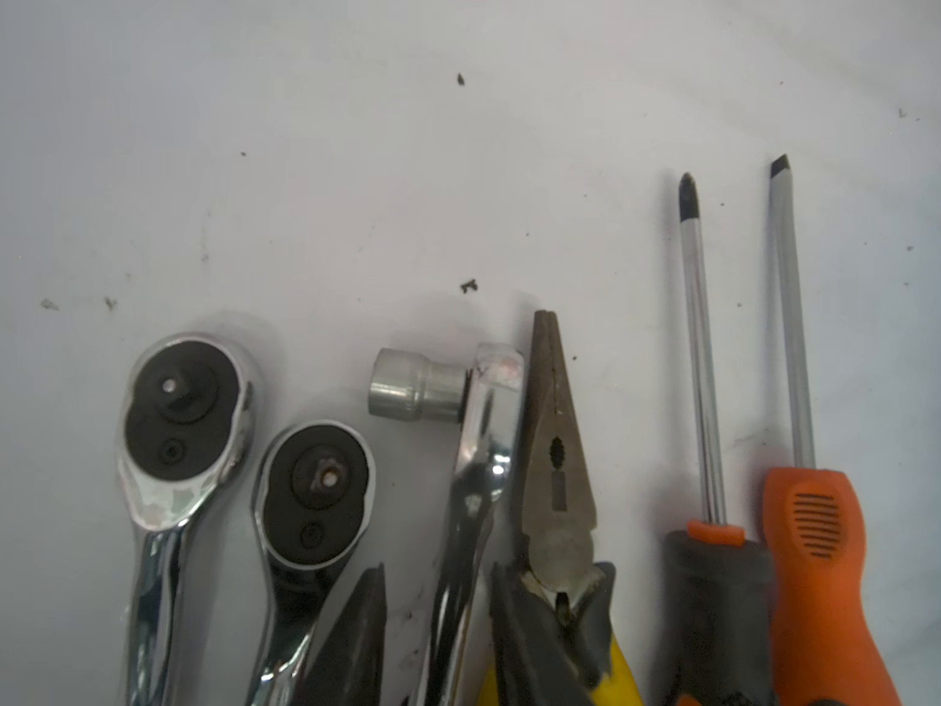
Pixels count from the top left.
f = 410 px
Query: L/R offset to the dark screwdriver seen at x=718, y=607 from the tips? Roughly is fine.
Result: 7 cm right to line up with the dark screwdriver seen at x=718, y=607.
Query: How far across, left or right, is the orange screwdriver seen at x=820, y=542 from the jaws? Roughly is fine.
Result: From here, 11 cm right.
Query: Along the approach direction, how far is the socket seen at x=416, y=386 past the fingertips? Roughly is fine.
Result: Around 3 cm forward.
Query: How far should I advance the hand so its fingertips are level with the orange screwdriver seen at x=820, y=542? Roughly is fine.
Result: Around 2 cm to go.
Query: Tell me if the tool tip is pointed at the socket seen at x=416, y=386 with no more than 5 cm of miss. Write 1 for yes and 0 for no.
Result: 1
